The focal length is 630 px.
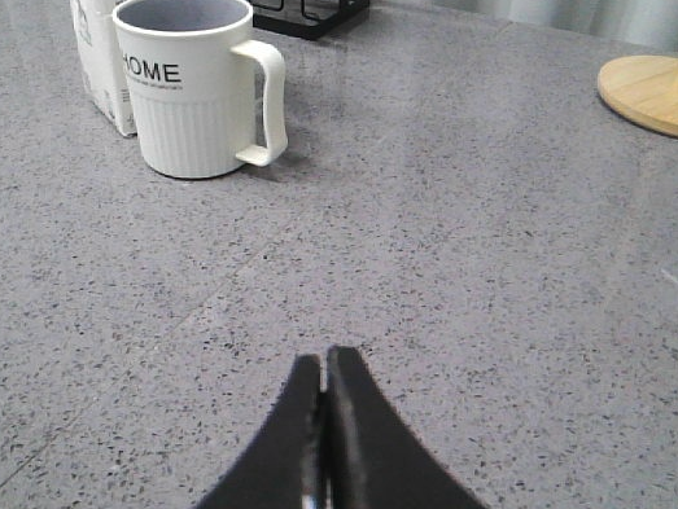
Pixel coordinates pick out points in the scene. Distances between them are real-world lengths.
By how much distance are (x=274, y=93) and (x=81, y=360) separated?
6.93 inches

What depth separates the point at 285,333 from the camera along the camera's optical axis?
293 mm

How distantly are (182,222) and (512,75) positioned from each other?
1.045 ft

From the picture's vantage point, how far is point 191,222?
35.8 cm

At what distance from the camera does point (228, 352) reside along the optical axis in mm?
283

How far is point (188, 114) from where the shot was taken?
1.173ft

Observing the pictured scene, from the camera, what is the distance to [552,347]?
29.4cm

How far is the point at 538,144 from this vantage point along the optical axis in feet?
1.44

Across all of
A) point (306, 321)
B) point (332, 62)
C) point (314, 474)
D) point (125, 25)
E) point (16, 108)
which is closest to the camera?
point (314, 474)

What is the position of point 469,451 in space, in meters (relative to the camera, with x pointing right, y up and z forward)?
(0.050, -0.076, 0.251)

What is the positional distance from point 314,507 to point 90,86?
45.0 cm

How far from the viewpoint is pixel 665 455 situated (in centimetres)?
25.2

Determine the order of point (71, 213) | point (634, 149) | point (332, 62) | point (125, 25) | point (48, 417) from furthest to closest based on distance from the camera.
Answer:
point (332, 62) → point (634, 149) → point (71, 213) → point (125, 25) → point (48, 417)

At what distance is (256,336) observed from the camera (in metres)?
0.29

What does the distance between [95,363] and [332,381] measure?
0.21 metres

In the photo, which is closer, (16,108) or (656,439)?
(656,439)

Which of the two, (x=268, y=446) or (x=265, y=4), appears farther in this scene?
(x=265, y=4)

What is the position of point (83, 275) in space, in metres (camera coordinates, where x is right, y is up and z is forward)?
(-0.130, -0.010, 0.321)

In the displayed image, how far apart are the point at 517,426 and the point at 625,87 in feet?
1.08

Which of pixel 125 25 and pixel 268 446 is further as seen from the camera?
pixel 125 25

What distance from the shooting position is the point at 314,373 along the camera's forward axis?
4.12 inches

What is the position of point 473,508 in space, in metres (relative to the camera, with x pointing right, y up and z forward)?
(0.014, -0.027, 0.070)

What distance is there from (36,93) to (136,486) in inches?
14.78
